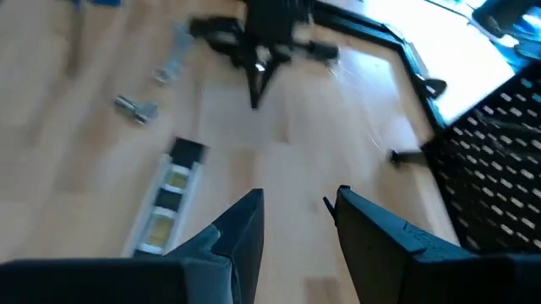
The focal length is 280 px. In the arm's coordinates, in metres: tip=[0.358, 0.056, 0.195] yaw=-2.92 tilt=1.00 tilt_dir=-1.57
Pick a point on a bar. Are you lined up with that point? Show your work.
Bar: pixel (166, 205)
Going straight down, the gripper lands at: (217, 283)
Error right in the image ≈ -0.065 m
Error up in the image ≈ 0.067 m
Image right, in the arm's axes = (cos(yaw), sin(yaw)) = (cos(-2.92), sin(-2.92)) = (-0.976, -0.220)
Image up, in the arm's axes = (-sin(yaw), cos(yaw)) = (0.220, -0.976)
Move = error right × image right + error up × image up = -0.065 × (-0.976, -0.220) + 0.067 × (0.220, -0.976) = (0.078, -0.051) m
New position = tip + move = (0.358, 0.056) + (0.078, -0.051) = (0.436, 0.005) m
Length of the move = √(0.078² + (-0.051)²) = 0.093 m
Lined up (within 0.02 m)? 0.093 ≥ 0.02, so no
